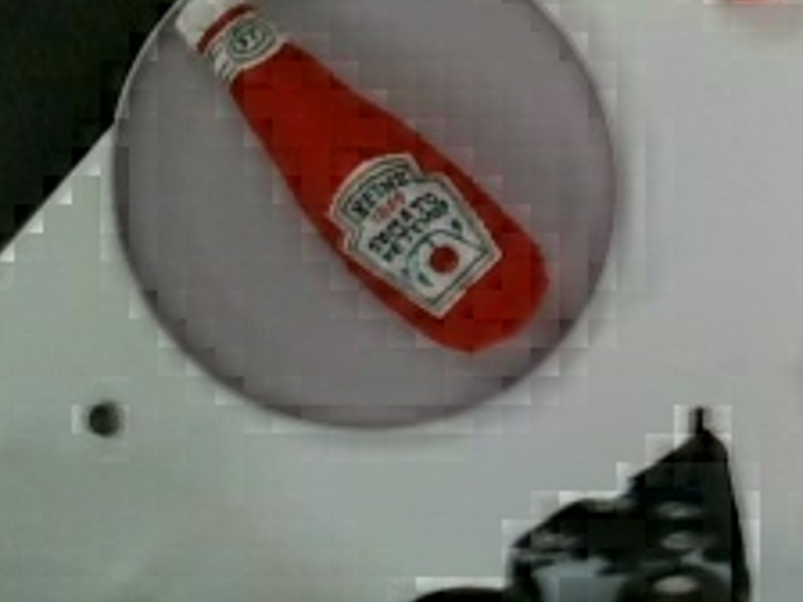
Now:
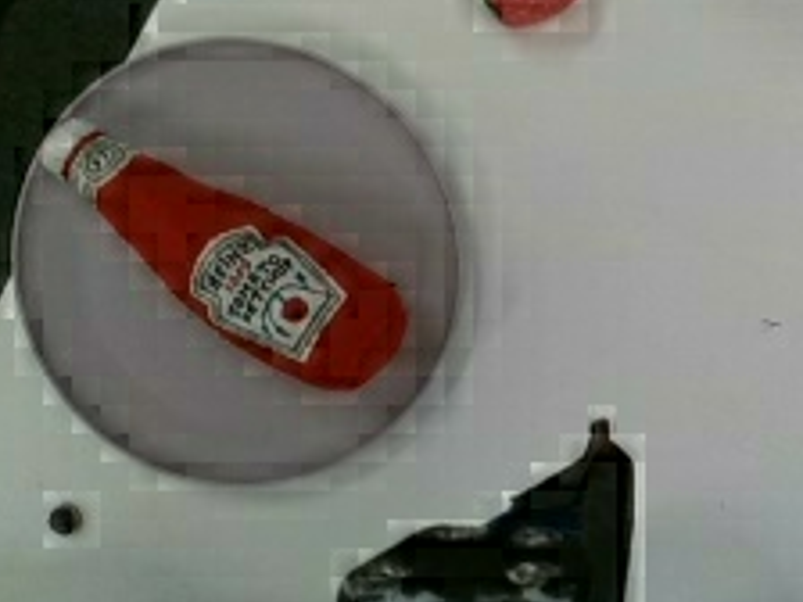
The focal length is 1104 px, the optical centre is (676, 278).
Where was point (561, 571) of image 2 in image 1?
on the gripper
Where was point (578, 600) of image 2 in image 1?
on the gripper
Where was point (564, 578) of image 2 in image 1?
on the gripper
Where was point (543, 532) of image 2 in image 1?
on the gripper
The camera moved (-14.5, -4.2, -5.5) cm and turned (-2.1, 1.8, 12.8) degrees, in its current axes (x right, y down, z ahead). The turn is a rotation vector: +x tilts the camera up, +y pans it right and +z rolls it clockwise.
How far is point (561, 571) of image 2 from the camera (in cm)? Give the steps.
In image 1: it moves with the camera, so can't triangulate
Depth by eye ≈ 11.4 cm
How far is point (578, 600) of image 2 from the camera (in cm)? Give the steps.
In image 1: it moves with the camera, so can't triangulate
Depth by eye ≈ 11.1 cm
